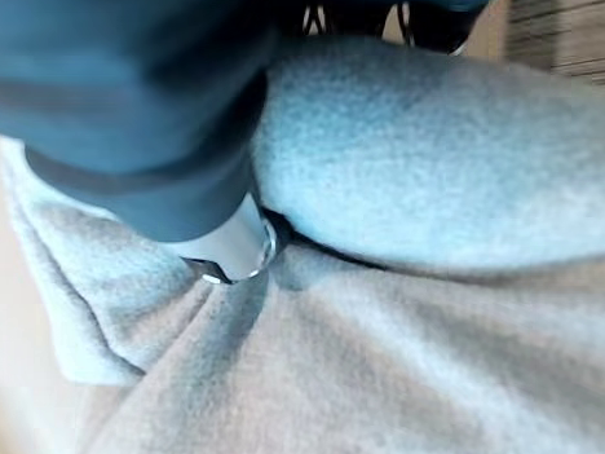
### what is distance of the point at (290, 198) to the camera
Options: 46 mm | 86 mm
86 mm

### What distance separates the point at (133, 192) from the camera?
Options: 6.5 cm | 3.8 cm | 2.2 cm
6.5 cm

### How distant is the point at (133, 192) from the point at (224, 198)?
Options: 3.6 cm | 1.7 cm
1.7 cm

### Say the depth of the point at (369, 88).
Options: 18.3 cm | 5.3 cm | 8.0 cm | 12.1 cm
8.0 cm

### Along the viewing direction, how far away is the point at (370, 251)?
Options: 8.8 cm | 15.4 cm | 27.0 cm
8.8 cm

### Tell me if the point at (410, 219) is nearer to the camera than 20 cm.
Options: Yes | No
Yes

